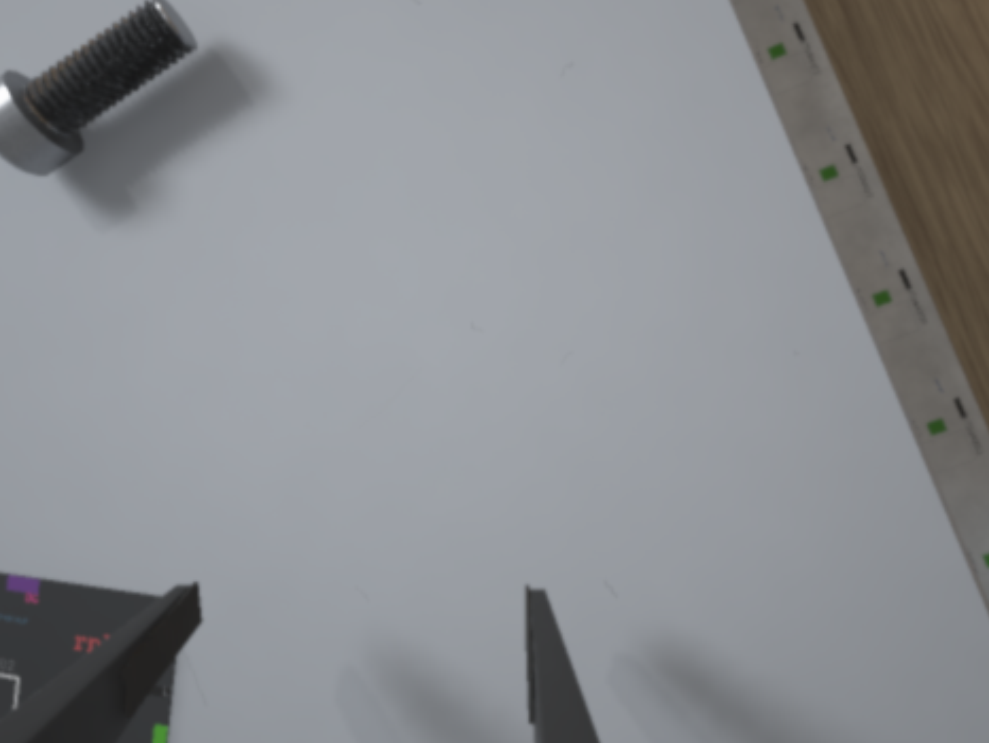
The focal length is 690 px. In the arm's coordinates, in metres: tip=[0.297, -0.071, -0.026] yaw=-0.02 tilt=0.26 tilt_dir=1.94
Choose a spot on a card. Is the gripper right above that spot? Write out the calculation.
Card: at (5, 654)
Where the gripper would land: (395, 568)
Offset right in the picture ≈ -0.113 m
Offset up in the picture ≈ -0.029 m
Picture right, in the arm's axes = (cos(yaw), sin(yaw)) = (cos(-0.02), sin(-0.02)) = (1.000, -0.020)
Picture up, in the arm's axes = (-sin(yaw), cos(yaw)) = (0.020, 1.000)
Move = offset right × picture right + offset up × picture up = -0.113 × (1.000, -0.020) + (-0.029) × (0.020, 1.000) = (-0.114, -0.027) m
New position = tip + move = (0.297, -0.071) + (-0.114, -0.027) = (0.183, -0.098) m
Length of the move = √((-0.114)² + (-0.027)²) = 0.117 m
Lined up (within 0.02 m)? 0.117 ≥ 0.02, so no
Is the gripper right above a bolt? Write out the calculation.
Bolt: at (77, 88)
Where the gripper would land: (395, 568)
Offset right in the picture ≈ -0.082 m
Offset up in the picture ≈ 0.125 m
Picture right, in the arm's axes = (cos(yaw), sin(yaw)) = (cos(-0.02), sin(-0.02)) = (1.000, -0.020)
Picture up, in the arm's axes = (-sin(yaw), cos(yaw)) = (0.020, 1.000)
Move = offset right × picture right + offset up × picture up = -0.082 × (1.000, -0.020) + 0.125 × (0.020, 1.000) = (-0.080, 0.127) m
New position = tip + move = (0.297, -0.071) + (-0.080, 0.127) = (0.217, 0.056) m
Length of the move = √((-0.080)² + 0.127²) = 0.150 m
Lined up (within 0.02 m)? 0.150 ≥ 0.02, so no
